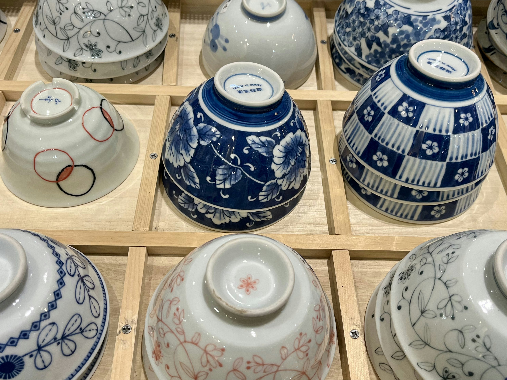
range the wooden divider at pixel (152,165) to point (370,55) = 0.22 m
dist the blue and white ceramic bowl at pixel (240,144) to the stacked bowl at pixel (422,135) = 0.14 m
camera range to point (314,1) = 0.67 m
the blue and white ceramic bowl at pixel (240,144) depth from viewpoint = 0.44 m
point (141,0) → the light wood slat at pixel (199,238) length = 0.23 m
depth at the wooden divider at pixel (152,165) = 0.52 m
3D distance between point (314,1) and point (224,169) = 0.30 m
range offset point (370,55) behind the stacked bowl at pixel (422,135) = 0.11 m
